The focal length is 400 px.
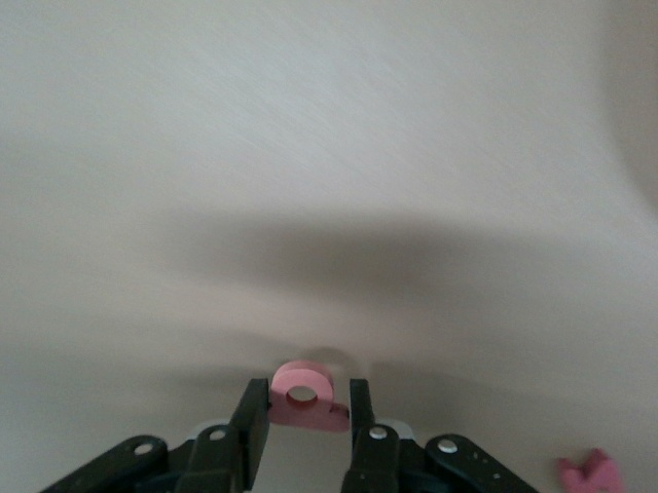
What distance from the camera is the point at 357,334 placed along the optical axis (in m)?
0.18

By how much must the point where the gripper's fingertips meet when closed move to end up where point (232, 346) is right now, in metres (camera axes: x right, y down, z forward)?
(-0.036, -0.018, 0.020)

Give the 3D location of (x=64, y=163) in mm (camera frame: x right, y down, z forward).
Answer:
(-117, -38, 172)

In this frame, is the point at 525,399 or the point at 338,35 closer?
the point at 338,35

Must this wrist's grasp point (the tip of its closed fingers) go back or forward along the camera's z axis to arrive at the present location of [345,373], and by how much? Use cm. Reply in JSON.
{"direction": "forward", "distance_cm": 2.0}

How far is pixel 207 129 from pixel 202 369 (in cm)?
10.9

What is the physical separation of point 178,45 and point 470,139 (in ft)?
0.41

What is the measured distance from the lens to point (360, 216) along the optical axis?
17.1 centimetres

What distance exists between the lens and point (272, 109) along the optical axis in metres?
0.17

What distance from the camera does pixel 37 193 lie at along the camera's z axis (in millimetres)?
174

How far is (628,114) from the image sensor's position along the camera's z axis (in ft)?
0.53

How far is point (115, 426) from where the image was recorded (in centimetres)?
19.3

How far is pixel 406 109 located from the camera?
0.16m

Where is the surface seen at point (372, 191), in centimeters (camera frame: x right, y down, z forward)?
(1.7, -2.5, 17.0)

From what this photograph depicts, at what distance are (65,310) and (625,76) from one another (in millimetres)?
262

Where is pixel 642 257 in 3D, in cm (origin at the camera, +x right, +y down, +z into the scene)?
(13.4, 0.3, 17.1)

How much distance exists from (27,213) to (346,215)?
142mm

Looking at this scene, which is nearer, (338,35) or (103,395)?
(338,35)

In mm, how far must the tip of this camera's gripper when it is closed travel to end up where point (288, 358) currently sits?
26

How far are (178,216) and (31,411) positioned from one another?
125mm

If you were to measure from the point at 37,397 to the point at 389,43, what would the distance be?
229 millimetres

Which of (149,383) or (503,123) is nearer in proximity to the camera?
(503,123)

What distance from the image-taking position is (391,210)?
0.560 ft

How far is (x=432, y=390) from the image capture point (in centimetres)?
18.5

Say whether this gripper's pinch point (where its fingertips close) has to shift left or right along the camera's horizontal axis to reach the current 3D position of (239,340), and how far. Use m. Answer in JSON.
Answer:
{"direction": "left", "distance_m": 0.033}
